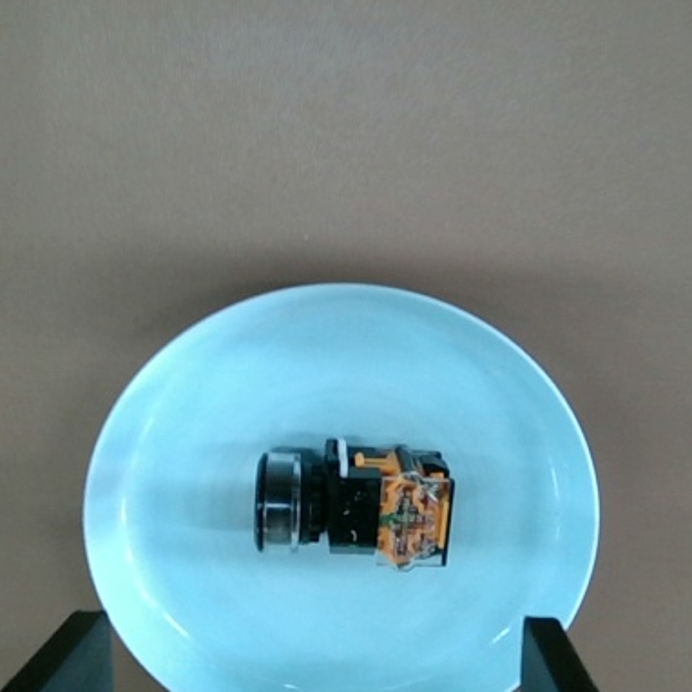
fingertip-to-pale blue plate at 314,647 distance (meters): 0.129
